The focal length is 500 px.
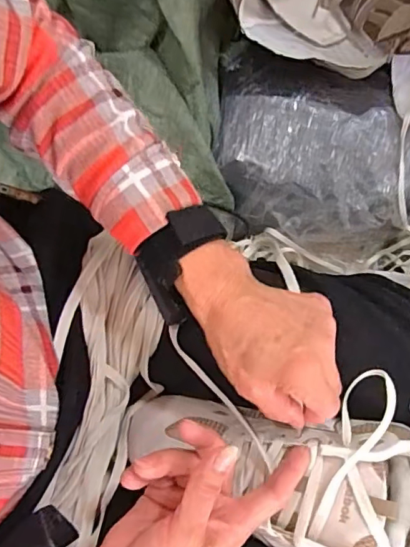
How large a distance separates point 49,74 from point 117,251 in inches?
5.73

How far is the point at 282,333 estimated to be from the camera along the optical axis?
0.302 m

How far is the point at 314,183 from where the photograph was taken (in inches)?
26.59

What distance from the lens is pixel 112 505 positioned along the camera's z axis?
0.371m

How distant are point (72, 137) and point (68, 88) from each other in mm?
26

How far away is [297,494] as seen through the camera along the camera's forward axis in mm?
327

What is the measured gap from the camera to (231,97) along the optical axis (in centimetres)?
71.3

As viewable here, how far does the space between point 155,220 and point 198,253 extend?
33mm

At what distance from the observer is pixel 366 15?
64.8 centimetres

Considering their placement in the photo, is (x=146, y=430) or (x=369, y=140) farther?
(x=369, y=140)

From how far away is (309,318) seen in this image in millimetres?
310

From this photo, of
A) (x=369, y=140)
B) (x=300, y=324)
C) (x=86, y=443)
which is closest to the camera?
(x=300, y=324)

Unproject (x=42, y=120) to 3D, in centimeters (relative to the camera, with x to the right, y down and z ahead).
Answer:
(-9.1, -8.6, 31.3)

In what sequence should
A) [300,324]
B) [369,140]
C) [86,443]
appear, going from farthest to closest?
[369,140], [86,443], [300,324]

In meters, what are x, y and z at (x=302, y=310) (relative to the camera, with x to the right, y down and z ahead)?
(0.063, 0.024, 0.314)

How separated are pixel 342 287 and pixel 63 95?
0.767 feet

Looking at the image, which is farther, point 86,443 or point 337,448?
point 86,443

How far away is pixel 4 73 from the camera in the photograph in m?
0.296

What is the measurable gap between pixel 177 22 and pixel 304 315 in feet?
1.638

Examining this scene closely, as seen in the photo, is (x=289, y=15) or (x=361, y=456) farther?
(x=289, y=15)

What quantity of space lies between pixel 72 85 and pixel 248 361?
18.9cm

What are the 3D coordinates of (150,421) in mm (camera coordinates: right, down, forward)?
(-41, 115, 383)

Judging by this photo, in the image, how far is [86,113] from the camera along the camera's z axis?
0.313 meters
